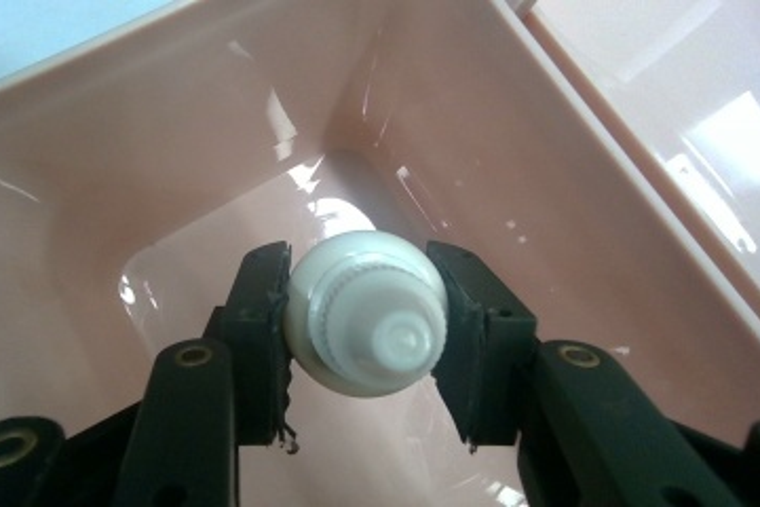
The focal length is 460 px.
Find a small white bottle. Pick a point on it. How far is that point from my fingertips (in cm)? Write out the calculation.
Where the fingertips would meet: at (354, 279), depth ≈ 11.2 cm
Small white bottle: at (364, 315), depth ≈ 7.5 cm
Forward = object depth - fingertip depth = 7.5 - 11.2 = -3.7 cm
Right of the fingertips ≈ -0.1 cm
Down from the fingertips ≈ 0.4 cm
Total distance = sqrt(forward^2 + right^2 + down^2) = sqrt((-3.7)^2 + (-0.1)^2 + 0.4^2) = 3.7 cm
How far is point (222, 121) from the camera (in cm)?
17.0
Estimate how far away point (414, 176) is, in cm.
21.5
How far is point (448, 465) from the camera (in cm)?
20.8
